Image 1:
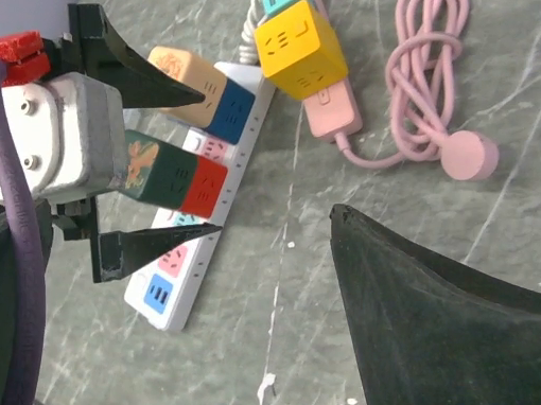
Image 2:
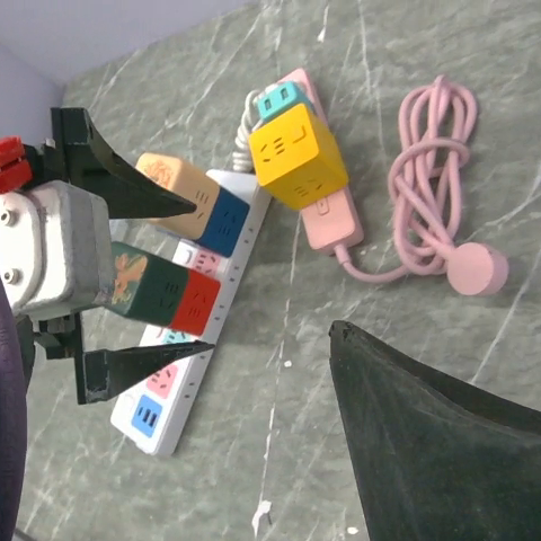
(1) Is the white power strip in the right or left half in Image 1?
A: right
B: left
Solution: B
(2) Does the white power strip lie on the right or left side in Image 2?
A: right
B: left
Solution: B
